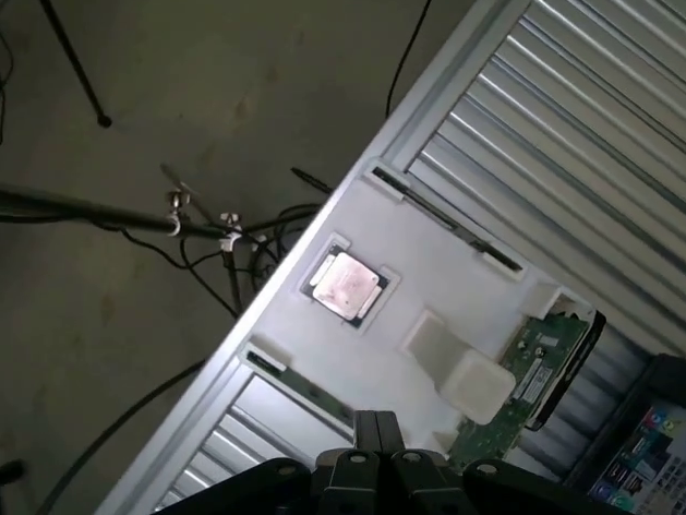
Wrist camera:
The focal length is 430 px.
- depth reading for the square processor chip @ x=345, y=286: 33.1 cm
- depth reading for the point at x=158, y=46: 122.8 cm
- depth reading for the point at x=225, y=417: 35.0 cm
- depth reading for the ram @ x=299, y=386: 32.5 cm
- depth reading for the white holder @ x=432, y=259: 34.5 cm
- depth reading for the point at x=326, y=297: 33.0 cm
